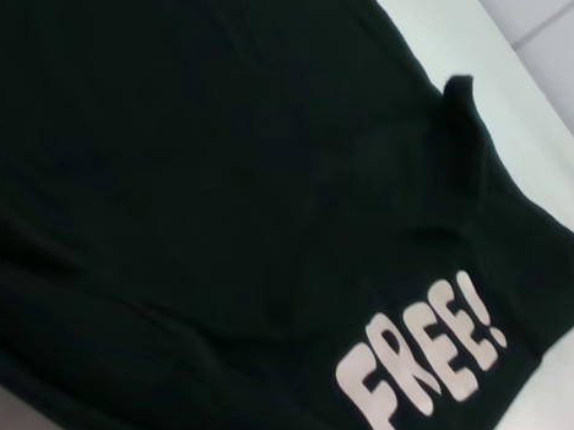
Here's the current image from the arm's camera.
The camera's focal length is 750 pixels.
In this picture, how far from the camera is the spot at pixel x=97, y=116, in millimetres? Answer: The camera is 309 millimetres from the spot at pixel x=97, y=116.
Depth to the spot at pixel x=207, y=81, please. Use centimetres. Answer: About 38.0 centimetres.
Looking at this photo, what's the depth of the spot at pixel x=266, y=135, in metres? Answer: I'd estimate 0.390 metres.
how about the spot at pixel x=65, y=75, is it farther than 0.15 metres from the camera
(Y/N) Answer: Y
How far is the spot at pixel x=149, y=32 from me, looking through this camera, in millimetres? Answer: That's 365 millimetres.
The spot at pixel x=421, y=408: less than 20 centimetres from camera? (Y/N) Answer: N
